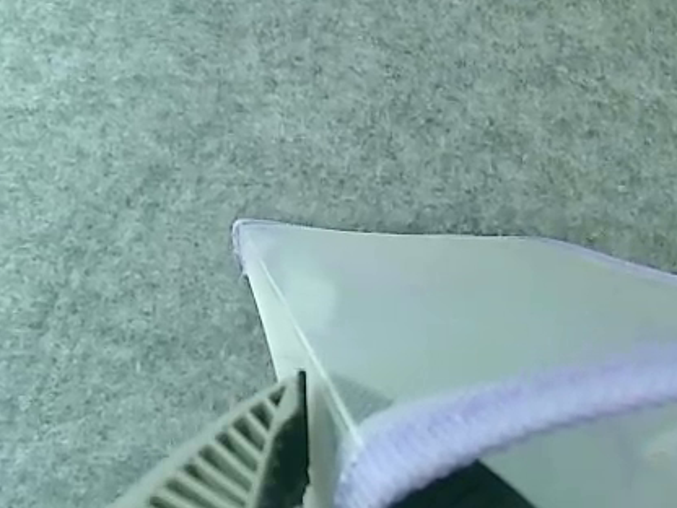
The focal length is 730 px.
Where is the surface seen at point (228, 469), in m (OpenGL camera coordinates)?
(-0.016, -0.032, -0.109)

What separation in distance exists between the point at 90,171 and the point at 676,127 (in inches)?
10.58

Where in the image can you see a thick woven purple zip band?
(550,398)

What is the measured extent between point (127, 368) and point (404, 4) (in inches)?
8.01

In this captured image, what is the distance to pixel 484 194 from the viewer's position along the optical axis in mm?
320

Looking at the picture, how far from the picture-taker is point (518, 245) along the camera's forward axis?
302mm

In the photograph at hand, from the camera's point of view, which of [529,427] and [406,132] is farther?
[406,132]

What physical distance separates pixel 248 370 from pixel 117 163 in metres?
0.095

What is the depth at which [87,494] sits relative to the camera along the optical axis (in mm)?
253

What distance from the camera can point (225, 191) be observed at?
11.69 inches

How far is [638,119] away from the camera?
35.0 cm

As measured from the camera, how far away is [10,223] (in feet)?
0.907

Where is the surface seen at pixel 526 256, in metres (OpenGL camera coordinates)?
(0.074, -0.001, -0.288)

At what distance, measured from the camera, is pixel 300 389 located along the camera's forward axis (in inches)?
5.42

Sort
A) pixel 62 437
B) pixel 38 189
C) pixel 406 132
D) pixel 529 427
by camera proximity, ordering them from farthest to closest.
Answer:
pixel 406 132 > pixel 38 189 > pixel 62 437 > pixel 529 427

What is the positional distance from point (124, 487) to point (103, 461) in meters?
0.012

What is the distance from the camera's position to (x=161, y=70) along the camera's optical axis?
0.307 meters

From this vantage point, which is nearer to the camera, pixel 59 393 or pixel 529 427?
pixel 529 427
